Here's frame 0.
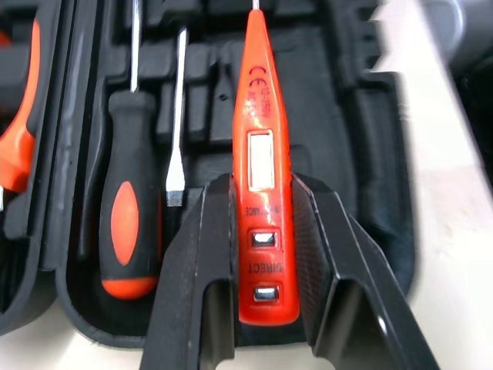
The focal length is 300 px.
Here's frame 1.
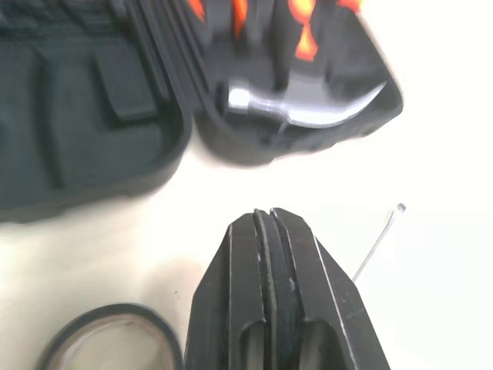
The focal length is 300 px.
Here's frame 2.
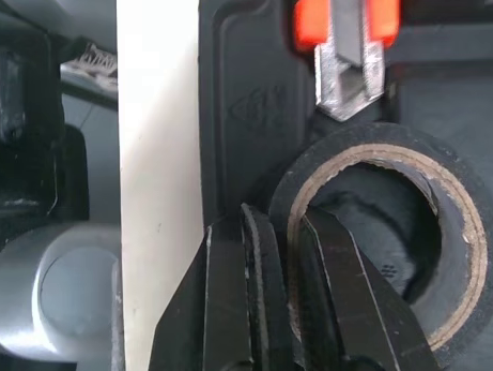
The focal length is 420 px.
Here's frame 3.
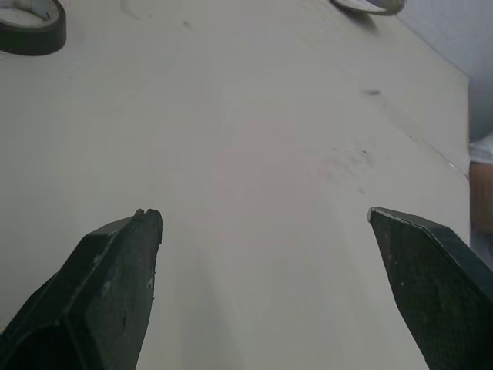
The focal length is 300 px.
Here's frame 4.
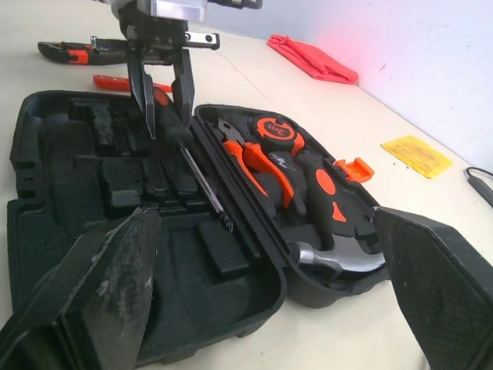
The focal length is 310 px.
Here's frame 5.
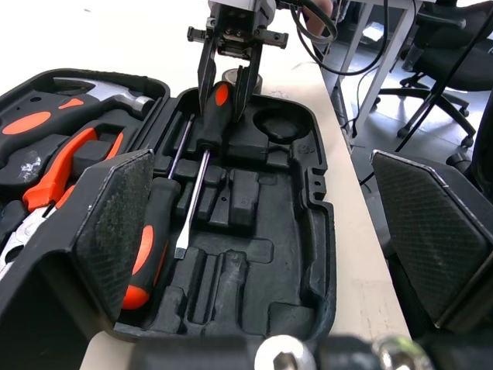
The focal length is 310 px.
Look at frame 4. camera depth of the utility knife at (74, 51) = 39.0 centimetres
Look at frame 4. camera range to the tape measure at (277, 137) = 35.0 centimetres
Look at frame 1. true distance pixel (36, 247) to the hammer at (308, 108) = 15.5 centimetres
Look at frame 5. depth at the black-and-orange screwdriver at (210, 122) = 26.0 centimetres
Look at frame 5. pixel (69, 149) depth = 23.3 centimetres
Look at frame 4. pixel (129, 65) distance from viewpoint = 27.1 centimetres
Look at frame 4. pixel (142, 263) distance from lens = 8.2 centimetres
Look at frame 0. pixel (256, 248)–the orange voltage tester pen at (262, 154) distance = 2.9 centimetres
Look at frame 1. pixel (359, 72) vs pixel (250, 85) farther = pixel (359, 72)
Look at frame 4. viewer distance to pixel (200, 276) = 20.2 centimetres
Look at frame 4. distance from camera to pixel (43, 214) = 18.3 centimetres
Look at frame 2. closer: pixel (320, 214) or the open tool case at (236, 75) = pixel (320, 214)
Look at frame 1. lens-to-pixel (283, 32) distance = 19.7 centimetres
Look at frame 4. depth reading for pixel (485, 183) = 53.4 centimetres
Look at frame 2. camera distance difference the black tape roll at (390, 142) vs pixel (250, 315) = 2.5 centimetres
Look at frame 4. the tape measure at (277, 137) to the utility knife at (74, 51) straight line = 28.1 centimetres
